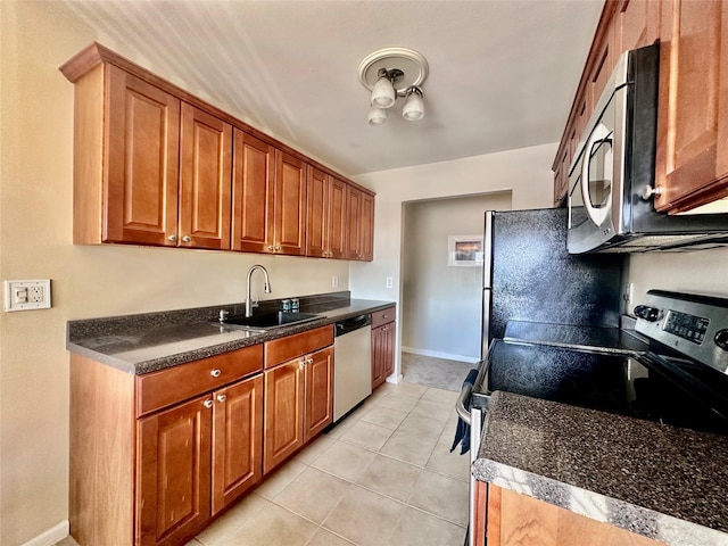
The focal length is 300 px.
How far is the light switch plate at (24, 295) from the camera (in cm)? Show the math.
Edge pixels: (3, 295), (51, 295)
Real span ≈ 20.1 cm
Apparent span = 51 - 3 = 48 px
Depth = focal length * real span / apparent span = 300 * 20.1 / 48 = 125.6 cm
